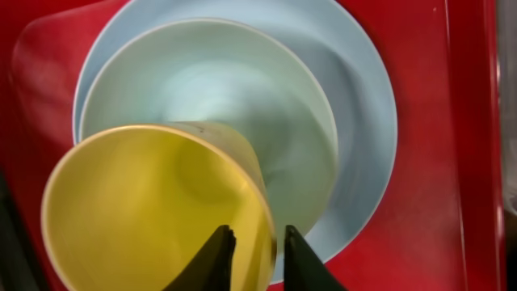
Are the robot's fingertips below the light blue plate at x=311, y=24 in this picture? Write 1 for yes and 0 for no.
1
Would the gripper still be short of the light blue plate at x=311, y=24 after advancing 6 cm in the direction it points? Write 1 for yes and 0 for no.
1
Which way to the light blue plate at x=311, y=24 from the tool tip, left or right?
Right
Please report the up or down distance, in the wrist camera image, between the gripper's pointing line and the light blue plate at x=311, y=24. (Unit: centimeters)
Up: 7 cm
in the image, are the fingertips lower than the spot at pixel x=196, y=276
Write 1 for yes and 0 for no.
0
